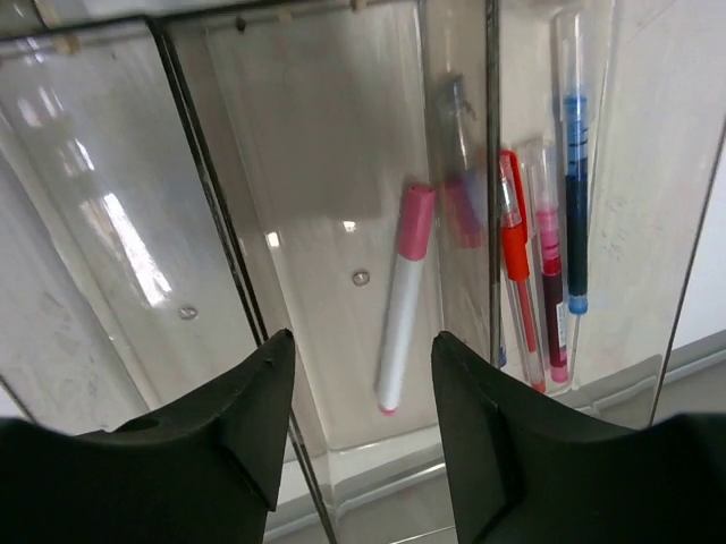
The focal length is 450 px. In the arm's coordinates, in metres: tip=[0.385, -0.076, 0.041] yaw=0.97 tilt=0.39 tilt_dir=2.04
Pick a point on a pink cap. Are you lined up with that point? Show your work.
Pink cap: pixel (416, 215)
Going straight down, the gripper lands at: (337, 260)
Gap right in the picture: about 0.035 m
Gap up in the picture: about 0.020 m
Picture right, in the arm's axes = (cos(yaw), sin(yaw)) = (cos(0.97), sin(0.97)) = (0.565, 0.825)
Picture up, in the arm's axes = (-sin(yaw), cos(yaw)) = (-0.825, 0.565)
Move = gap right * picture right + gap up * picture up = 0.035 * (0.565, 0.825) + 0.020 * (-0.825, 0.565) = (0.003, 0.040) m
New position = tip + move = (0.385, -0.076) + (0.003, 0.040) = (0.388, -0.036) m
Distance to move = sqrt(0.003^2 + 0.040^2) = 0.040 m
Lined up (within 0.02 m)? 0.040 >= 0.02, so no
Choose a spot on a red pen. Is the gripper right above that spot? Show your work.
Red pen: pixel (513, 195)
Going straight down, the gripper lands at: (337, 260)
Gap right in the picture: about 0.079 m
Gap up in the picture: about 0.026 m
Picture right, in the arm's axes = (cos(yaw), sin(yaw)) = (cos(0.97), sin(0.97)) = (0.565, 0.825)
Picture up, in the arm's axes = (-sin(yaw), cos(yaw)) = (-0.825, 0.565)
Move = gap right * picture right + gap up * picture up = 0.079 * (0.565, 0.825) + 0.026 * (-0.825, 0.565) = (0.023, 0.080) m
New position = tip + move = (0.385, -0.076) + (0.023, 0.080) = (0.408, 0.004) m
Distance to move = sqrt(0.023^2 + 0.080^2) = 0.083 m
Lined up (within 0.02 m)? 0.083 >= 0.02, so no
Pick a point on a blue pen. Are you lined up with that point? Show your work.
Blue pen: pixel (571, 19)
Going straight down, the gripper lands at: (337, 260)
Gap right in the picture: about 0.094 m
Gap up in the picture: about 0.095 m
Picture right, in the arm's axes = (cos(yaw), sin(yaw)) = (cos(0.97), sin(0.97)) = (0.565, 0.825)
Picture up, in the arm's axes = (-sin(yaw), cos(yaw)) = (-0.825, 0.565)
Move = gap right * picture right + gap up * picture up = 0.094 * (0.565, 0.825) + 0.095 * (-0.825, 0.565) = (-0.025, 0.131) m
New position = tip + move = (0.385, -0.076) + (-0.025, 0.131) = (0.360, 0.055) m
Distance to move = sqrt((-0.025)^2 + 0.131^2) = 0.133 m
Lined up (within 0.02 m)? 0.133 >= 0.02, so no
